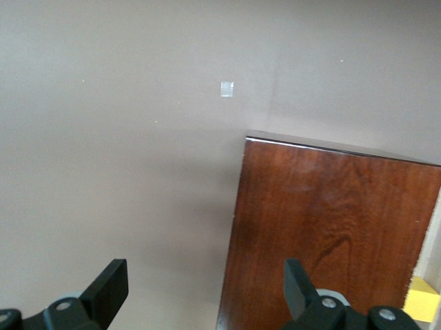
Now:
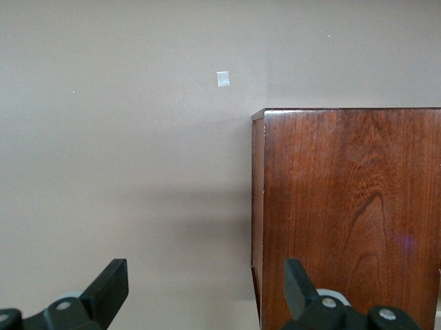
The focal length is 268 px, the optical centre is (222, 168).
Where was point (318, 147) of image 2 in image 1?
[293, 183]
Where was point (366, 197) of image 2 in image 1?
[335, 240]
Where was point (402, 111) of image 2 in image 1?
[385, 161]
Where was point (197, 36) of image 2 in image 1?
[207, 42]
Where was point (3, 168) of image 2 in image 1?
[11, 141]
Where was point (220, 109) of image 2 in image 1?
[219, 118]
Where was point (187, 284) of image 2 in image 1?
[164, 279]
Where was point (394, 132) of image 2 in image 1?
[374, 181]
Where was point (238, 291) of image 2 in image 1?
[210, 295]
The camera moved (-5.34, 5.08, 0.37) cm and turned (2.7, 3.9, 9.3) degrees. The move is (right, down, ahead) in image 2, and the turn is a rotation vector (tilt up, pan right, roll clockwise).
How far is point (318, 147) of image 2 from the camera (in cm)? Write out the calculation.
In image 1: (293, 183)
Lens distortion: small
Corrected for the turn = (293, 183) rotated by (-2.7, -3.9, -9.3) degrees = (277, 185)
Parallax in x = 277 − 318 = -41 px
Pixels from centre = 277 − 222 = 55 px
Depth = (focal length × move right − pixels from centre × move ahead) ÷ parallax = (268 × (-5.34) − 55 × 0.37) ÷ (-41) = (-1431.12 − 20.35) ÷ (-41) = -1451.47 ÷ (-41) = 35.4 cm
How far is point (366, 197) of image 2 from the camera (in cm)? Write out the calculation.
In image 1: (335, 240)
Lens distortion: small
Corrected for the turn = (335, 240) rotated by (-2.7, -3.9, -9.3) degrees = (326, 234)
Parallax in x = 326 − 366 = -40 px
Pixels from centre = 326 − 222 = 104 px
Depth = (focal length × move right − pixels from centre × move ahead) ÷ parallax = (268 × (-5.34) − 104 × 0.37) ÷ (-40) = (-1431.12 − 38.48) ÷ (-40) = -1469.6 ÷ (-40) = 36.7 cm
